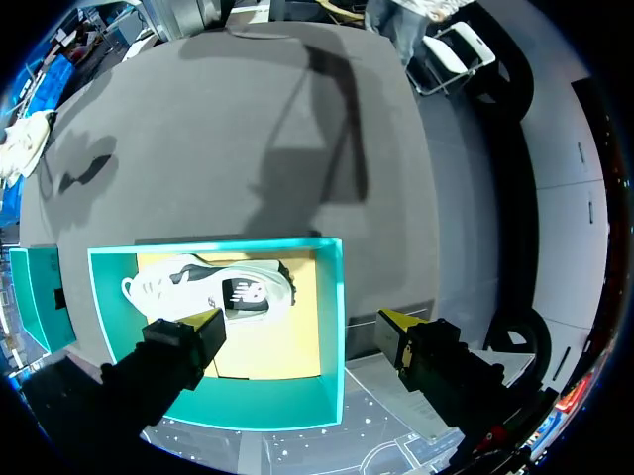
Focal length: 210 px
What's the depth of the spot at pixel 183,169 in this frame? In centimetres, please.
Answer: 33.2 cm
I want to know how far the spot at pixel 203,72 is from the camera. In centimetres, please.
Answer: 32.9 cm
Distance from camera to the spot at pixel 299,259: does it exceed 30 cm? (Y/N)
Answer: Y
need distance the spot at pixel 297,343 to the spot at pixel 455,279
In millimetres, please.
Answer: 1456 mm
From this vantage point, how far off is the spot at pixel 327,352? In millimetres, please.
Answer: 299 mm
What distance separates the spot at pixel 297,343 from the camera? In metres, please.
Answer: 0.359 m
